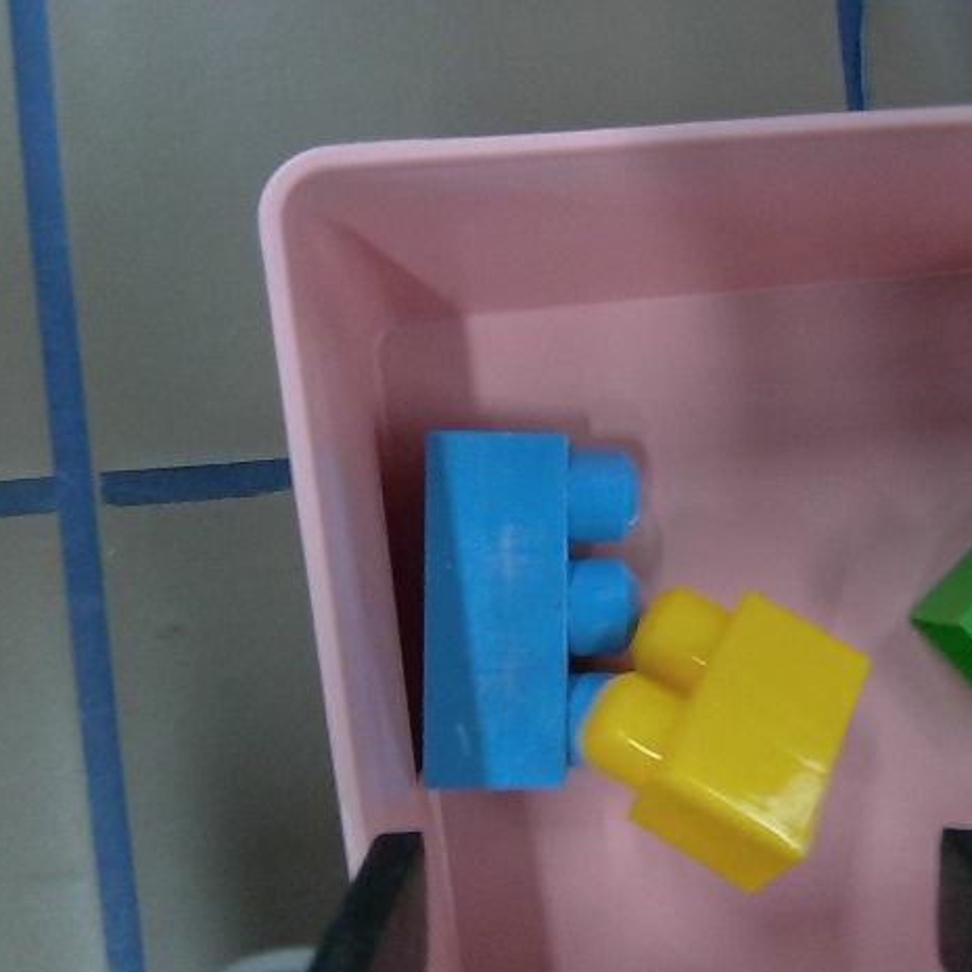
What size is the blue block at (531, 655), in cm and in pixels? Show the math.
Actual size ≈ 9.2 cm
Edges: (531, 435), (531, 787)
Apparent size = 787 − 435 = 352 px
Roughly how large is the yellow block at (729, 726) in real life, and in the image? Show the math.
Actual size ≈ 6.6 cm
Edges: (667, 838), (793, 614)
Apparent size = √((793 − 667)² + (838 − 614)²) = 257 px
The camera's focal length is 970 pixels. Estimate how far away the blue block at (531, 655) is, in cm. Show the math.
Distance = focal length × actual size / apparent size = 970 × 9.2 / 352 = 25.4 cm
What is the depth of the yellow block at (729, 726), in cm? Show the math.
Distance = focal length × actual size / apparent size = 970 × 6.6 / 257 = 24.9 cm
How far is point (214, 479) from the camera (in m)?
0.280
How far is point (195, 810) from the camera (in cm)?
27.6
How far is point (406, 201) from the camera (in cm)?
20.6
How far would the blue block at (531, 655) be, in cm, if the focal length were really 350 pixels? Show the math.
Distance = focal length × actual size / apparent size = 350 × 9.2 / 352 = 9.1 cm
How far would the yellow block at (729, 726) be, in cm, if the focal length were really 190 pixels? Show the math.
Distance = focal length × actual size / apparent size = 190 × 6.6 / 257 = 4.9 cm
